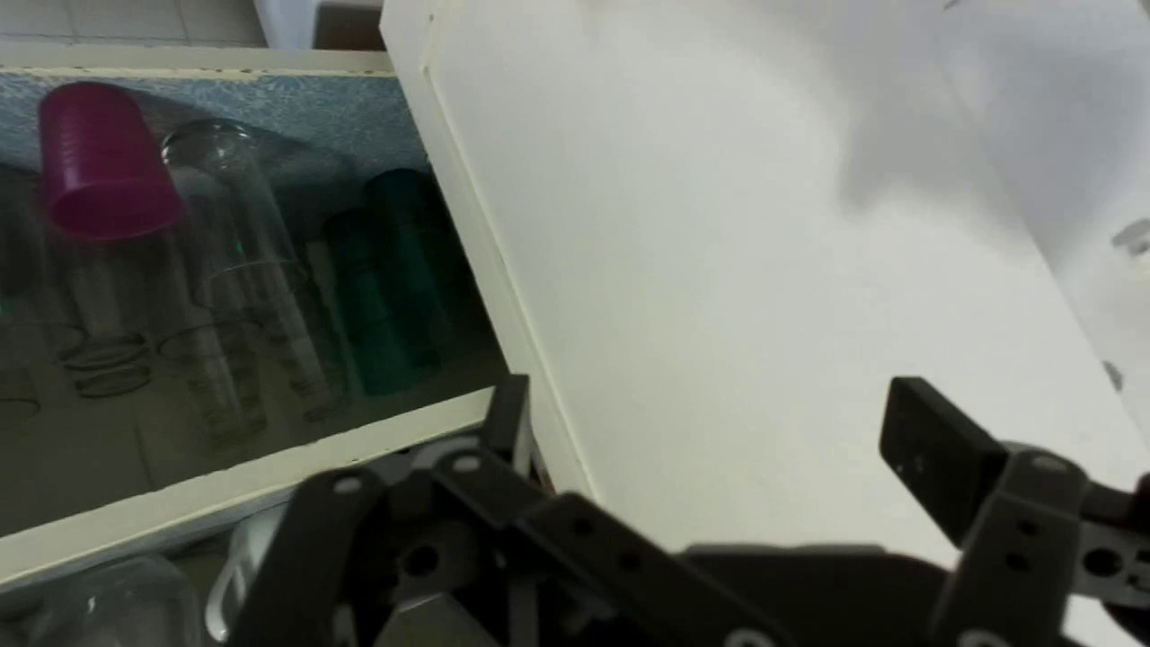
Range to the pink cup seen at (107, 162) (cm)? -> 42.0
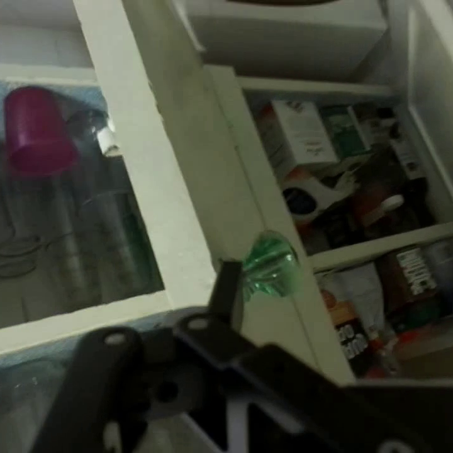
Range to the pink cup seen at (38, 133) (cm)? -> 51.5
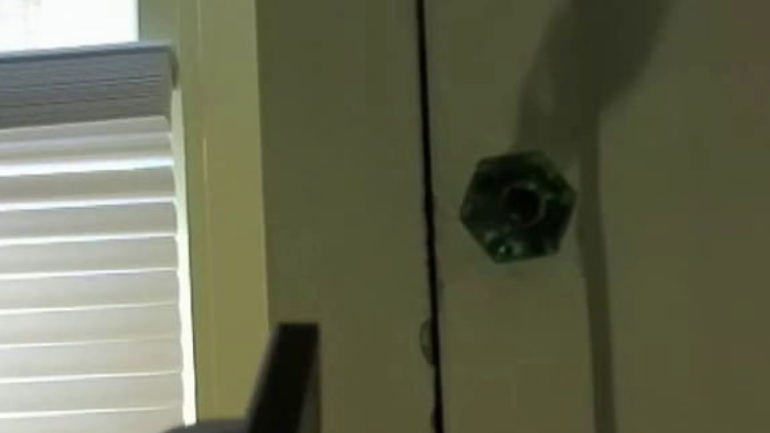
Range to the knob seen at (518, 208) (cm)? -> 25.5
